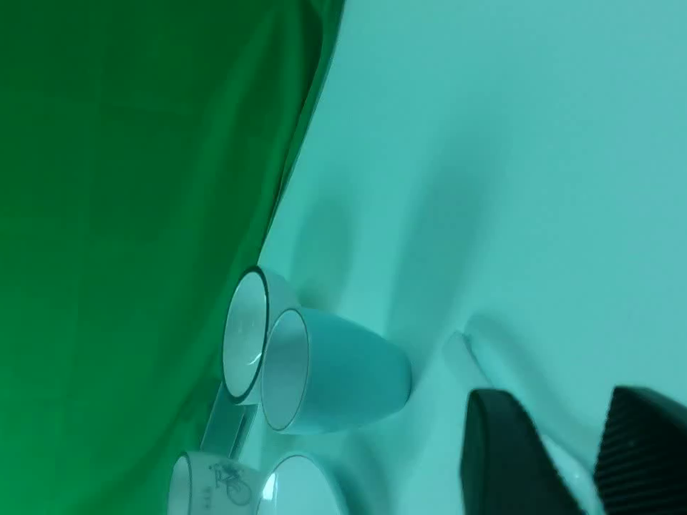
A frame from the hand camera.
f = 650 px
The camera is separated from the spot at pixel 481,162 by 36.7 centimetres.
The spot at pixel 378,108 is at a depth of 50.1 centimetres.
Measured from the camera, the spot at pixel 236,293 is 57.4 centimetres away.
